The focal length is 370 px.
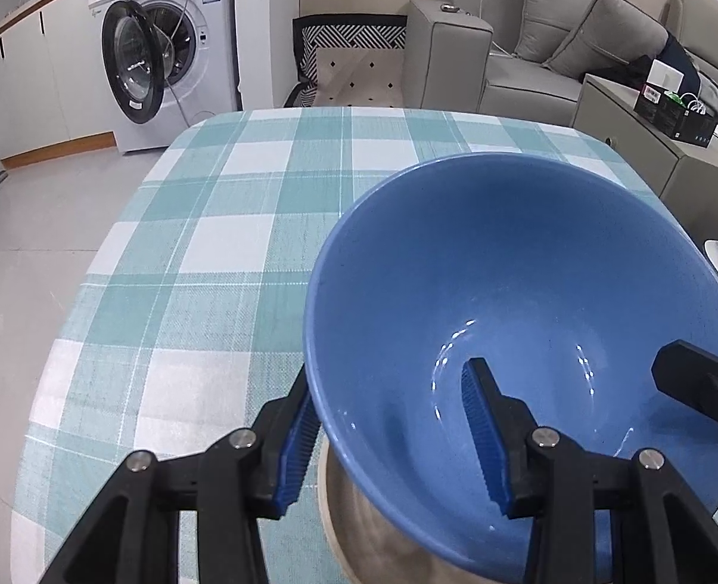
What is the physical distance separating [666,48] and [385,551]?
1750 mm

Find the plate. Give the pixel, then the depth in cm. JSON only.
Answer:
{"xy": [400, 574], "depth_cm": 13.8}

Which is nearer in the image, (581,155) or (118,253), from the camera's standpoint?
(118,253)

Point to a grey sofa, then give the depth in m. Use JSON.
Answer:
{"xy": [549, 49], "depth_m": 1.112}

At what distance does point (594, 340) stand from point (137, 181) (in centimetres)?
149.8

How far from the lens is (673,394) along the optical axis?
89 mm

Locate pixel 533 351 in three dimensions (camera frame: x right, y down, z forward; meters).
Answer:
(0.088, 0.031, 0.171)

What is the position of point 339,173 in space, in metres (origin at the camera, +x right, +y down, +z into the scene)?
(-0.022, -0.126, 0.378)

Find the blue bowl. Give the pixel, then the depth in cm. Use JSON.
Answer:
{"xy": [519, 305], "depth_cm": 17.5}

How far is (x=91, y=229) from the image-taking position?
102.8 centimetres

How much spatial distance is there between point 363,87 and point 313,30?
405 mm

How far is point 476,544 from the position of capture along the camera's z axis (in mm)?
62

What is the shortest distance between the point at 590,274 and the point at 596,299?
14mm

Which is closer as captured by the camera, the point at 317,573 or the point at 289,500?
the point at 289,500

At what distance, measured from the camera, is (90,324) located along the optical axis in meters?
0.244

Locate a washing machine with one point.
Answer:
[167,49]

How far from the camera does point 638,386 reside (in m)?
0.130

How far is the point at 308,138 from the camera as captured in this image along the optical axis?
430mm

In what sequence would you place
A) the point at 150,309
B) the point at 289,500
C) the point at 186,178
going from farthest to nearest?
the point at 186,178, the point at 150,309, the point at 289,500

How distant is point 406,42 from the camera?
4.382 ft

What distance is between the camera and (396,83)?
161.2cm
